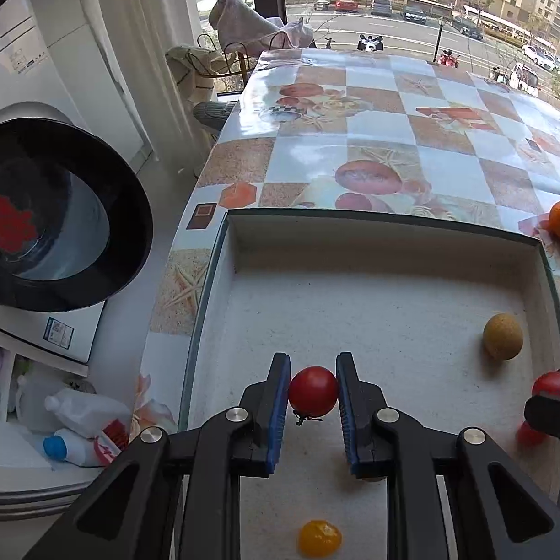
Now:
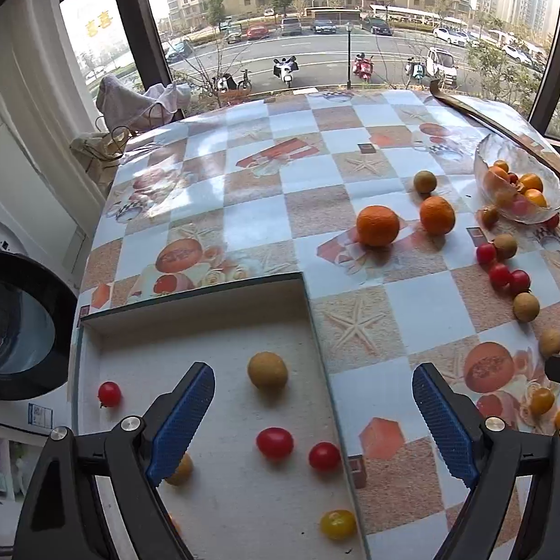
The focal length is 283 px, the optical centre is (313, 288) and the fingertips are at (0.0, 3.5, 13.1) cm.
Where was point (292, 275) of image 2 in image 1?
[532, 239]
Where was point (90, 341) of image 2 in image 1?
[231, 248]
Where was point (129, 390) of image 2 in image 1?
[293, 330]
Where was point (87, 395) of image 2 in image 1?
[214, 329]
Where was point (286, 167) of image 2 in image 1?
[471, 132]
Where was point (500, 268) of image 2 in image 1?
out of view
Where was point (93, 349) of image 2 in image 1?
[230, 261]
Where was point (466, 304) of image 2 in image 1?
out of view
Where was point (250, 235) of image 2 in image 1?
[453, 185]
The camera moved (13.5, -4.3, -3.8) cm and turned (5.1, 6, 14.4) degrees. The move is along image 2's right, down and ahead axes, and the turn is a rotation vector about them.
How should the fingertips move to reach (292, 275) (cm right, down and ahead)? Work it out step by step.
Same point in image 1: (532, 239)
Lens distortion: too large to triangulate
Depth ~ 20.1 cm
Right of the camera = (x - centre x) * depth / focal length = (292 - 313) * 20.1 / 283 = -1.5 cm
Down from the camera = (y - centre y) * depth / focal length = (275 - 288) * 20.1 / 283 = -0.9 cm
From the fingertips = (right, down, depth) - fingertips = (-1.5, -0.9, 20.1) - (0.0, 3.5, 13.1) = (-1.5, -4.4, 7.0) cm
Between the fingers? no
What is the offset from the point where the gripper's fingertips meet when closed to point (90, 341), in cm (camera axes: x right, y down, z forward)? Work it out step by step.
Same point in image 1: (231, 248)
Lens distortion: too large to triangulate
Depth ~ 19.6 cm
Right of the camera ~ -20.4 cm
Down from the camera ~ 4.8 cm
From the fingertips = (right, down, depth) - fingertips = (-20.4, 4.8, 19.6) - (0.0, 3.5, 13.1) = (-20.4, 1.3, 6.5) cm
Between the fingers? no
